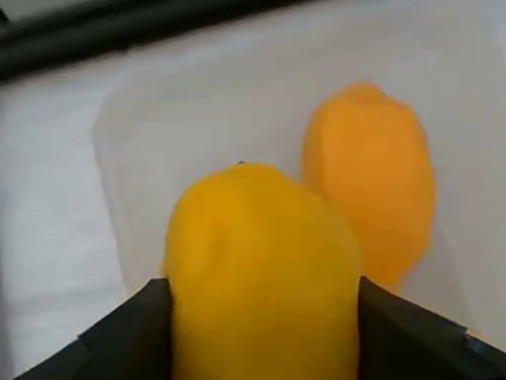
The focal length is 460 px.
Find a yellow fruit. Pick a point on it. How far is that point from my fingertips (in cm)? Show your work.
Where the fingertips would meet: at (253, 306), depth ≈ 11.0 cm
Yellow fruit: at (367, 165), depth ≈ 15.5 cm
Ahead = object depth − fingertip depth = 15.5 − 11.0 = 4.5 cm
Right of the fingertips ≈ 4.3 cm
Down from the fingertips ≈ -3.9 cm
Total distance = √(ahead² + right² + down²) = √(4.5² + 4.3² + (-3.9)²) = 7.3 cm
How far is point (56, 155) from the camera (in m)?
0.226
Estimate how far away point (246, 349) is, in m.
0.084
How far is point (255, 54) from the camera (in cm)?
21.9
